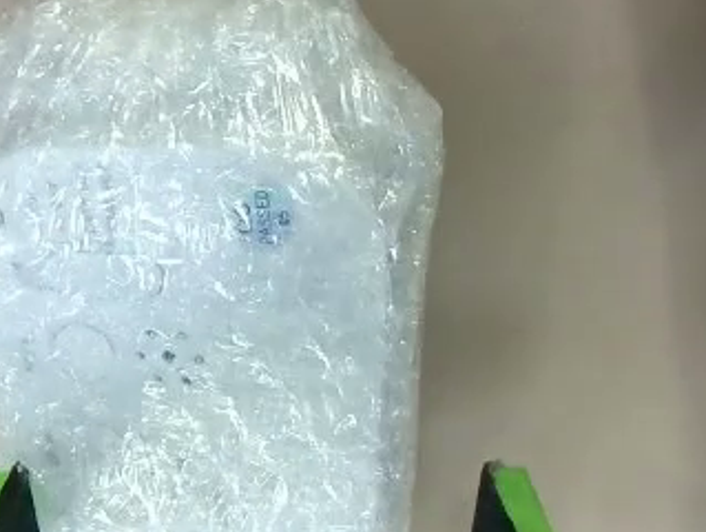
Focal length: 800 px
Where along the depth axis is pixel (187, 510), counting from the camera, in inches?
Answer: I'd say 5.4 inches.
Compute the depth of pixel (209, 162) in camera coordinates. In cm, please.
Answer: Roughly 10.9 centimeters from the viewpoint.
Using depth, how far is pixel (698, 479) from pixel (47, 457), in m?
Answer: 0.178 meters
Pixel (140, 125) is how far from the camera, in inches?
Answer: It's about 4.3 inches away.
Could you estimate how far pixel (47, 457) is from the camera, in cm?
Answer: I'd estimate 13.4 centimeters.
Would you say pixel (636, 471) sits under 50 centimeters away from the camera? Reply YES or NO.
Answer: YES.
